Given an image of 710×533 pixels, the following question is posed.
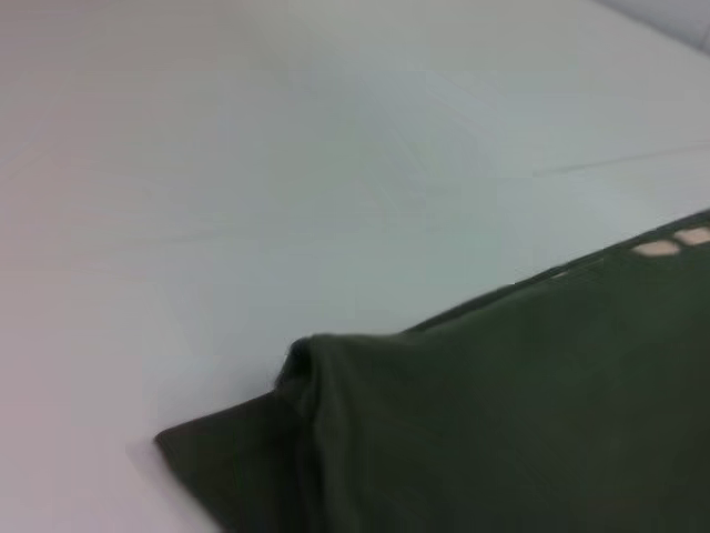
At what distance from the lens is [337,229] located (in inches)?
15.08

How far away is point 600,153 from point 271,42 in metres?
0.297

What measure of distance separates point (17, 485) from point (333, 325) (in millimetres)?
144

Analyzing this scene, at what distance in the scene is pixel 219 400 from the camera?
0.269 meters

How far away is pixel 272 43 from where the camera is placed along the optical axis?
0.602 m

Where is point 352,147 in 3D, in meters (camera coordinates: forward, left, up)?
(0.471, -0.003, 0.086)

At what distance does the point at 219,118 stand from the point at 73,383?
253 millimetres

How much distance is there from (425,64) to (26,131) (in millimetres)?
365

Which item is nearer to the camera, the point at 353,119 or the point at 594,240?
the point at 594,240

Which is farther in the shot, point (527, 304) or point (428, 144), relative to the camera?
point (428, 144)

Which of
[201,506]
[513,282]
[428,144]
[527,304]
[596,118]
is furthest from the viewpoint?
[596,118]

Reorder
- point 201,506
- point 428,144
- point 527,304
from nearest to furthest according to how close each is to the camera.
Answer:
point 201,506, point 527,304, point 428,144

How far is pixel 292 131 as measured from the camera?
0.472 meters

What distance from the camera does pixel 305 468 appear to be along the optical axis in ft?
0.786

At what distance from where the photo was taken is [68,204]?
35.5 cm

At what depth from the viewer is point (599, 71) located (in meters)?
0.717

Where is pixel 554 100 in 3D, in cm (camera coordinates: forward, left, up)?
(61.9, -18.8, 15.4)

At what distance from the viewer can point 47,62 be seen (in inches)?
19.16

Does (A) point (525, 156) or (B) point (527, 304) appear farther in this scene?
(A) point (525, 156)

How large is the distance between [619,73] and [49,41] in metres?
0.557

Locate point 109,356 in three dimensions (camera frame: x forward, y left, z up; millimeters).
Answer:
(278, 97, -36)

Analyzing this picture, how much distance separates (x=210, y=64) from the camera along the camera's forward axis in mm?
539

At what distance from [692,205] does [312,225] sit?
0.293m
